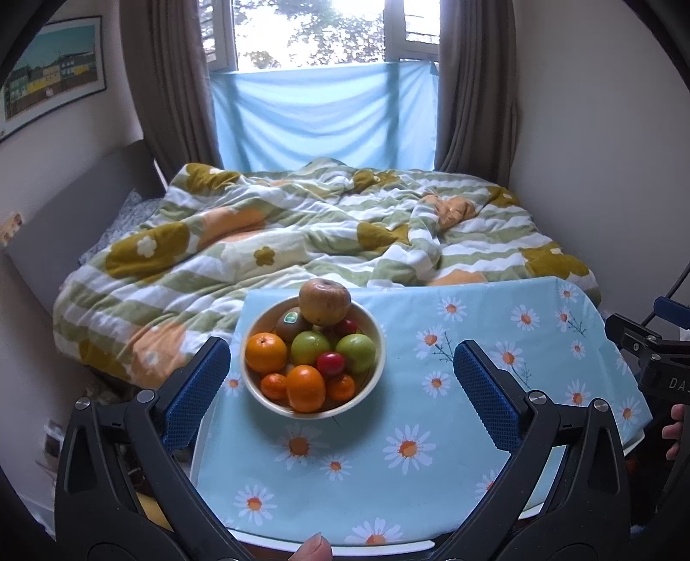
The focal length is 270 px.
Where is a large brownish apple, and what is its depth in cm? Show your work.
Location: (324, 300)
Edges: (298, 296), (348, 309)
Apparent span = sqrt((348 - 298)^2 + (309 - 296)^2) = 52 px
Actual span ≈ 6.9 cm
Distance from the camera = focal length * actual span / apparent span = 270 * 6.9 / 52 = 35.8 cm
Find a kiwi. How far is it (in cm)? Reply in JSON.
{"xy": [291, 324], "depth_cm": 36.1}
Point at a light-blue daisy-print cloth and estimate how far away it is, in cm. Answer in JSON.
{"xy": [399, 468], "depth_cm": 23.9}
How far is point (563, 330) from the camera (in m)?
0.350
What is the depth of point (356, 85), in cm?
123.4
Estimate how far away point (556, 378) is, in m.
0.288
